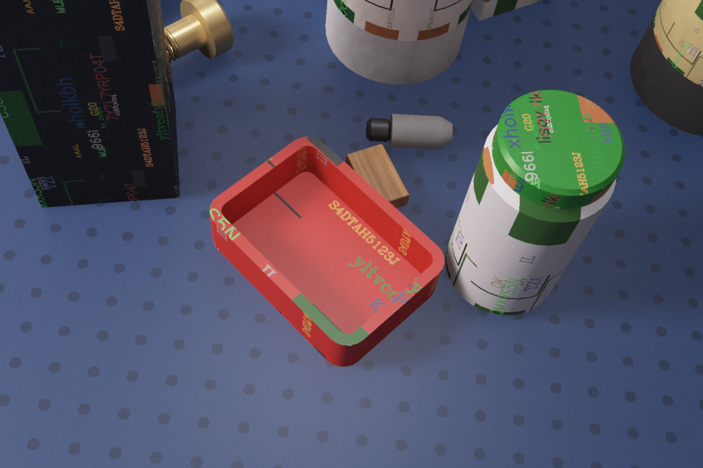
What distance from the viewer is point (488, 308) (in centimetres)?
46.4

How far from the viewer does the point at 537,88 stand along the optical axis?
0.554 m

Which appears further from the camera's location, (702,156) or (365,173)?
(702,156)

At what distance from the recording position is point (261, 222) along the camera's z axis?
48.7 cm

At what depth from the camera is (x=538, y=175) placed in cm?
36.9

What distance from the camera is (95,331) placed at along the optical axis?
1.479 ft

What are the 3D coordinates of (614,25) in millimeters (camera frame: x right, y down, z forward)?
(174, -139, 585)

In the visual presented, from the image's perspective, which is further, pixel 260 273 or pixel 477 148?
pixel 477 148

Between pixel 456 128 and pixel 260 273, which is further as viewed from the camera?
pixel 456 128

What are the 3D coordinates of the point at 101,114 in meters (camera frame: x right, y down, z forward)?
(-0.119, -0.057, 0.419)

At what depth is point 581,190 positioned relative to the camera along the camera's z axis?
367 mm

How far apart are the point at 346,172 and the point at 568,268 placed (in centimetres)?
13.5

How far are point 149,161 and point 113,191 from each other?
34 millimetres

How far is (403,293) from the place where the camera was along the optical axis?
17.45 inches

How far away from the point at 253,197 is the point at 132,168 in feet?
0.215

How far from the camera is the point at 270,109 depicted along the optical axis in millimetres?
529

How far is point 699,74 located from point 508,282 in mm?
183
